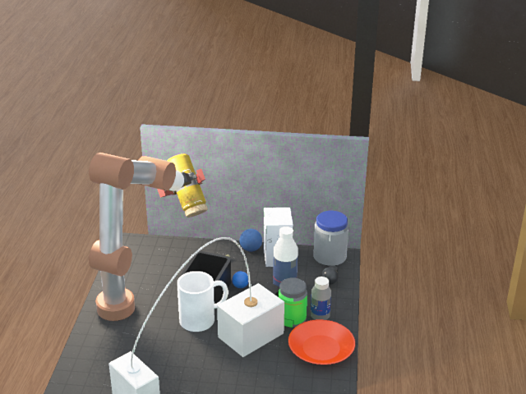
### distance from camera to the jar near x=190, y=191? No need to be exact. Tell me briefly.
It's 7 feet away.

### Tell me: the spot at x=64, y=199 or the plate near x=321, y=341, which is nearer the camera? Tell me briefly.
It's the plate near x=321, y=341.

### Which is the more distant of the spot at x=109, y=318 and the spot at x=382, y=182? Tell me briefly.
It would be the spot at x=382, y=182.

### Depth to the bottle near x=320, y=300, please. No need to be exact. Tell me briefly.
6 feet, roughly.

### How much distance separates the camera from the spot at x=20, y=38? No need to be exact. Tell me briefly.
18 feet.

